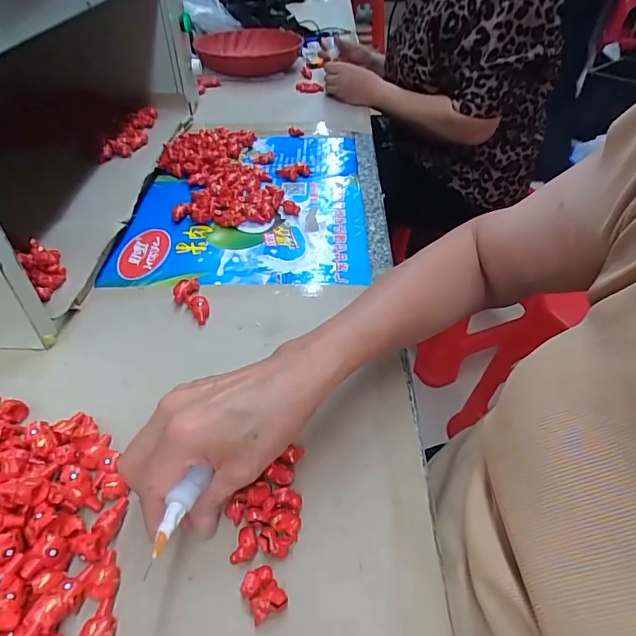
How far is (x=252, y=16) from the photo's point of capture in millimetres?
1225

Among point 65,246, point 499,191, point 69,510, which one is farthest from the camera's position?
point 499,191

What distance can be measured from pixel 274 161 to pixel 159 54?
243 mm

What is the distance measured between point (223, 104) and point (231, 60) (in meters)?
0.128

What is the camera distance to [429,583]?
0.285m

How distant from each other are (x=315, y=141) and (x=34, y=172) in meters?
0.452

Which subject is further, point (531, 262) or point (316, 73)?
point (316, 73)

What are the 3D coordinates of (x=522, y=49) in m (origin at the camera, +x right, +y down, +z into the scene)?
(0.324, -0.424, 0.731)

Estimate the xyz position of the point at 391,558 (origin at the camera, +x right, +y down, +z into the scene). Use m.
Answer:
(0.047, 0.152, 0.292)

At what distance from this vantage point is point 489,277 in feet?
1.277

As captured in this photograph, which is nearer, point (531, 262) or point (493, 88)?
point (531, 262)

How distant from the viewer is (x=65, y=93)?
697 millimetres

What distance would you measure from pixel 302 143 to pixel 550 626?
27.54 inches

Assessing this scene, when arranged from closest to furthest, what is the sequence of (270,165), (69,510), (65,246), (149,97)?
(69,510) → (65,246) → (270,165) → (149,97)

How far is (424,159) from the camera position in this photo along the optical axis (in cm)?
97.7

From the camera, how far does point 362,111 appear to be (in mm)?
882

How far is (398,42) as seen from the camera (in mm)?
875

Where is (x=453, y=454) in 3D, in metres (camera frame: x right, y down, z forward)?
(0.122, 0.123, 0.415)

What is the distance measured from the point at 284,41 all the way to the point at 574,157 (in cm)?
158.5

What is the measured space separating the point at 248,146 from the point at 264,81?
37.8 centimetres

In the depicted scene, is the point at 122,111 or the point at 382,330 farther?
the point at 122,111

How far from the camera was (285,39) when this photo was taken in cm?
113.9

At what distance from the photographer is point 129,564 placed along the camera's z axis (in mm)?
285
